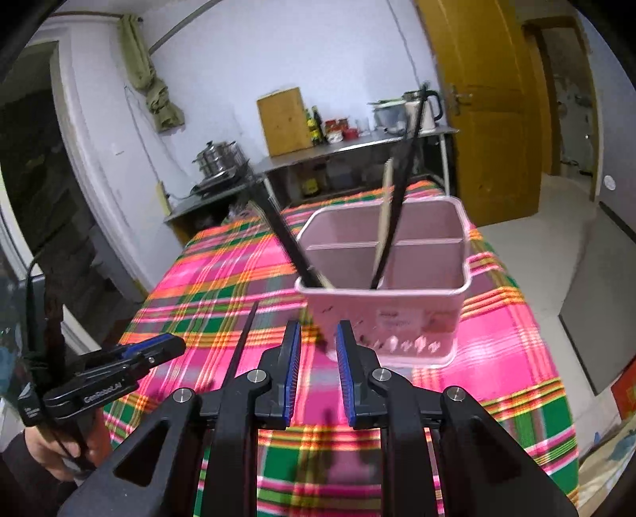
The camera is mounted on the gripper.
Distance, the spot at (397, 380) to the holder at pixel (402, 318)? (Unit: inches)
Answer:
4.9
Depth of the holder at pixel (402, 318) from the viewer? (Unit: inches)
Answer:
7.5
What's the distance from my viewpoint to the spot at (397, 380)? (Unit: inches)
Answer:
2.9
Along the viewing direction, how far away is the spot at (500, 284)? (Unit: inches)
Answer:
9.8
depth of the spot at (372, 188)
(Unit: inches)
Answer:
57.8
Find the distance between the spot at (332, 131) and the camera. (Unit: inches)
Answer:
55.1
